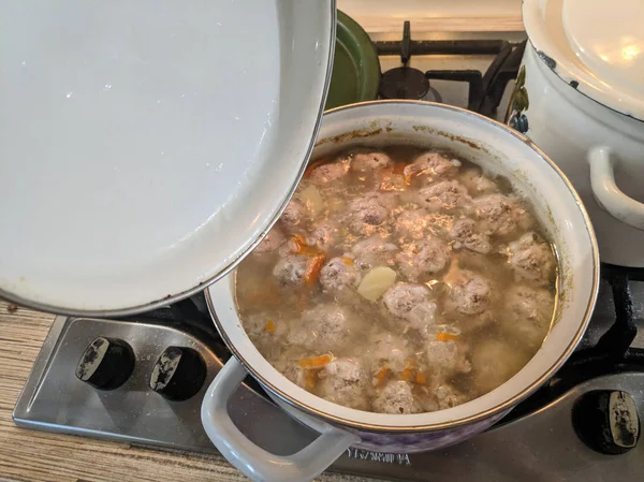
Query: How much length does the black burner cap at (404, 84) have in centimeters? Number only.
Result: 4.8
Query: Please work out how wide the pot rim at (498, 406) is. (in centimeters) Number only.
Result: 22.5
